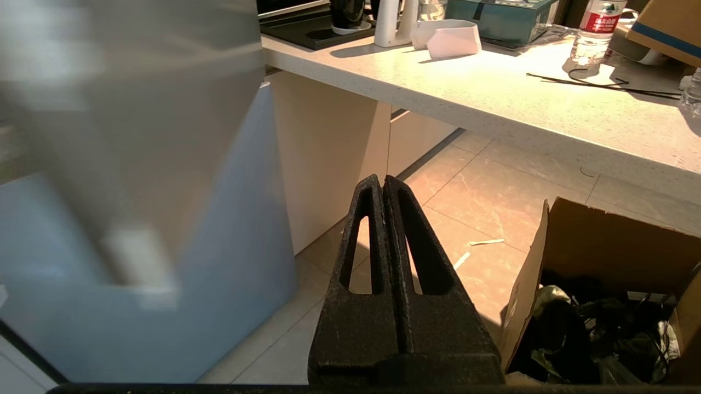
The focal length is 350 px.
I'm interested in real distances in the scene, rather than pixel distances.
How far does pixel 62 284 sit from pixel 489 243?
1325 mm

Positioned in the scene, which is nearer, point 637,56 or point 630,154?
point 630,154

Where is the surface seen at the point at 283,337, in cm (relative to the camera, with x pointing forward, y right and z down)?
(112.7, -21.0, 44.7)

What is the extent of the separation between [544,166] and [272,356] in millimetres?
1535

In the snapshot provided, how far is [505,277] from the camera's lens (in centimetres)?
128.6

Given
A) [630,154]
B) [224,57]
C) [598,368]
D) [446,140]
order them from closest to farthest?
1. [630,154]
2. [224,57]
3. [598,368]
4. [446,140]

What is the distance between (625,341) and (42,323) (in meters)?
1.428

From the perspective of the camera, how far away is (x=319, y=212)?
125.5 cm

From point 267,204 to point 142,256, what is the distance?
1.032 feet

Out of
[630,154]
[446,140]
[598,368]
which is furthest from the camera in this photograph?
[446,140]

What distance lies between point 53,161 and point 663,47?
102.6 centimetres

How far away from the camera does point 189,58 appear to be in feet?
2.059

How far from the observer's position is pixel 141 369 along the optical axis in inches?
32.64

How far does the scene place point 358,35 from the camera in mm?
848

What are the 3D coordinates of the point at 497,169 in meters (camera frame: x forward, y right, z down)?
(1.762, 0.735, -0.136)

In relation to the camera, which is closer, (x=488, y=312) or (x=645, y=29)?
(x=645, y=29)

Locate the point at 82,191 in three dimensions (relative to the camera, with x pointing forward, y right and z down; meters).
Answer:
(0.584, -0.442, -0.009)

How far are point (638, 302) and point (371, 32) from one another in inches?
42.11

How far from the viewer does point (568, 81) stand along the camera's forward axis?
641mm

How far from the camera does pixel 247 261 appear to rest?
0.961m

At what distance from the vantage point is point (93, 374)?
73.5cm

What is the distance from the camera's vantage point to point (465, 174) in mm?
1737

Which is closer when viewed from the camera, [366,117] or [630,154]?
[630,154]
